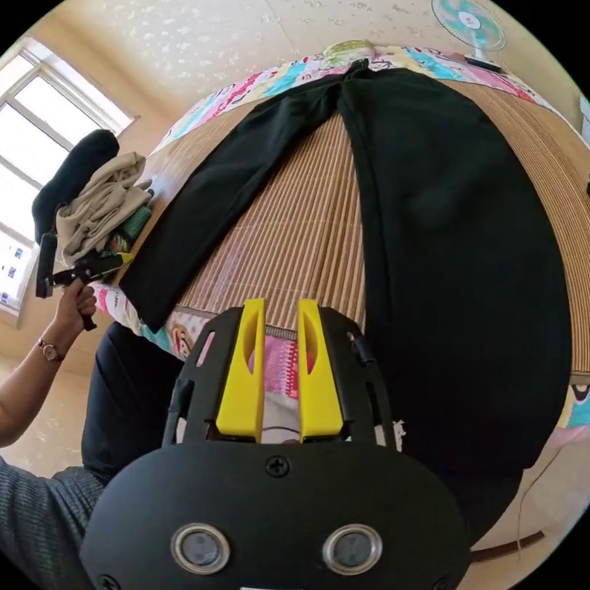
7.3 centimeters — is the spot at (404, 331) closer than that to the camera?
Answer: No.
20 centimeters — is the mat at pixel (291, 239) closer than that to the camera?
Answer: No.
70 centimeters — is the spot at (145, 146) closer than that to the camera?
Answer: No.
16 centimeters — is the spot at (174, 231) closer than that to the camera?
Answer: No.
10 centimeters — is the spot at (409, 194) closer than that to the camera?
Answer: No.
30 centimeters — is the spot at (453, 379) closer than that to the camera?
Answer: Yes.
